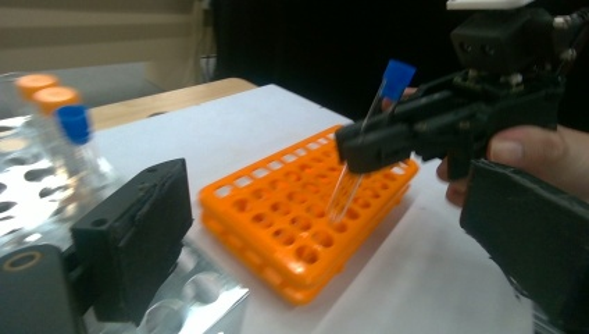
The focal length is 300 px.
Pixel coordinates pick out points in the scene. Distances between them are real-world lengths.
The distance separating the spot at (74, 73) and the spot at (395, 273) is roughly 236 cm.
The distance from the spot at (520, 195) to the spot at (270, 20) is 145 cm.
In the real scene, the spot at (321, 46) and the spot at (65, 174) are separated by 118 cm, point to point.
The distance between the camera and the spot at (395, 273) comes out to 29 cm.
